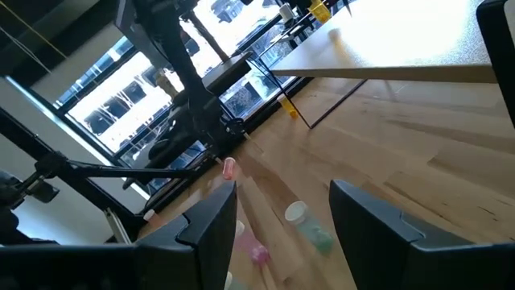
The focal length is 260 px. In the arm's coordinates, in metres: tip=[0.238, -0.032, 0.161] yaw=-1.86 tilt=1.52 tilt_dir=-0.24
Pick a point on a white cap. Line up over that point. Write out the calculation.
White cap: pixel (295, 212)
Spot straight below the gripper: below the picture
Gap right in the picture ~ -0.054 m
Gap up in the picture ~ 0.136 m
Picture right, in the arm's axes = (cos(yaw), sin(yaw)) = (cos(-1.86), sin(-1.86)) = (-0.285, -0.958)
Picture up, in the arm's axes = (-sin(yaw), cos(yaw)) = (0.958, -0.285)
Move = gap right * picture right + gap up * picture up = -0.054 * (-0.285, -0.958) + 0.136 * (0.958, -0.285) = (0.146, 0.013) m
New position = tip + move = (0.238, -0.032) + (0.146, 0.013) = (0.384, -0.019) m
Length of the move = sqrt(0.146**2 + 0.013**2) = 0.147 m
Lined up already (within 0.02 m)? 0.147 >= 0.02, so no
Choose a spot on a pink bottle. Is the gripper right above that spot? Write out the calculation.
Pink bottle: pixel (247, 244)
Spot straight below the gripper: below the picture
Gap right in the picture ~ -0.171 m
Gap up in the picture ~ 0.204 m
Picture right, in the arm's axes = (cos(yaw), sin(yaw)) = (cos(-1.86), sin(-1.86)) = (-0.285, -0.958)
Picture up, in the arm's axes = (-sin(yaw), cos(yaw)) = (0.958, -0.285)
Move = gap right * picture right + gap up * picture up = -0.171 * (-0.285, -0.958) + 0.204 * (0.958, -0.285) = (0.244, 0.106) m
New position = tip + move = (0.238, -0.032) + (0.244, 0.106) = (0.482, 0.074) m
Length of the move = sqrt(0.244**2 + 0.106**2) = 0.266 m
Lined up (within 0.02 m)? 0.266 >= 0.02, so no
